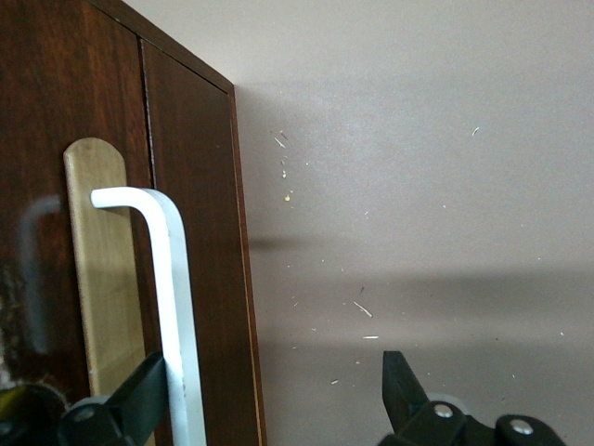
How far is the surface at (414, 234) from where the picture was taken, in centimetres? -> About 25.9 centimetres
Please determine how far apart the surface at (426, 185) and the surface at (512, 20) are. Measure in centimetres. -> About 11.9 centimetres
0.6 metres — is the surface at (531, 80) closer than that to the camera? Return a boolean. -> True
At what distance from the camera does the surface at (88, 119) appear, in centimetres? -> About 14.0 centimetres
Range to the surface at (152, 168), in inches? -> About 7.1 inches
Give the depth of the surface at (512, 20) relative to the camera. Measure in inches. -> About 9.3 inches
